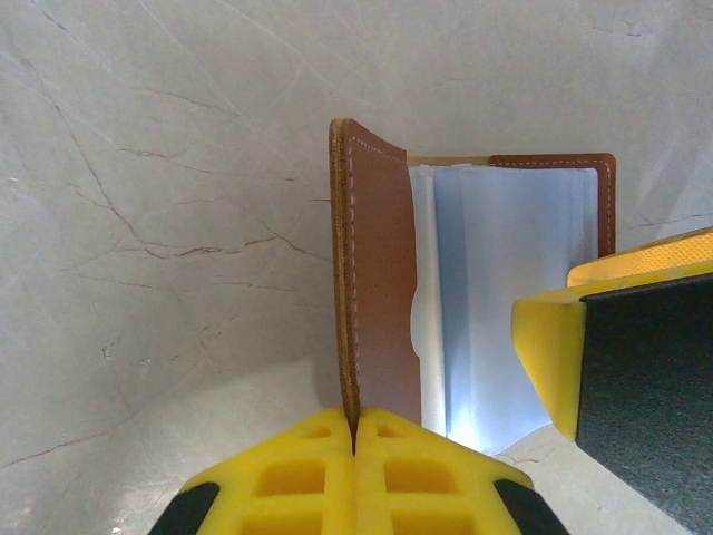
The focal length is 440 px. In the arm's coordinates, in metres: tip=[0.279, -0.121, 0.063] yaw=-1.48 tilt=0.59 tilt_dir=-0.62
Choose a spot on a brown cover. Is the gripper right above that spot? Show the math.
Brown cover: pixel (372, 201)
Going straight down, the gripper lands at: (292, 381)
Error right in the picture ≈ 0.011 m
Error up in the picture ≈ 0.051 m
Picture right, in the arm's axes = (cos(yaw), sin(yaw)) = (cos(-1.48), sin(-1.48)) = (0.091, -0.996)
Picture up, in the arm's axes = (-sin(yaw), cos(yaw)) = (0.996, 0.091)
Move = error right · picture right + error up · picture up = 0.011 · (0.091, -0.996) + 0.051 · (0.996, 0.091) = (0.052, -0.006) m
Goal = tip + move = (0.279, -0.121) + (0.052, -0.006) = (0.331, -0.127) m
Distance to move = √(0.052² + (-0.006)²) = 0.052 m
Lined up (within 0.02 m)? 0.052 ≥ 0.02, so no
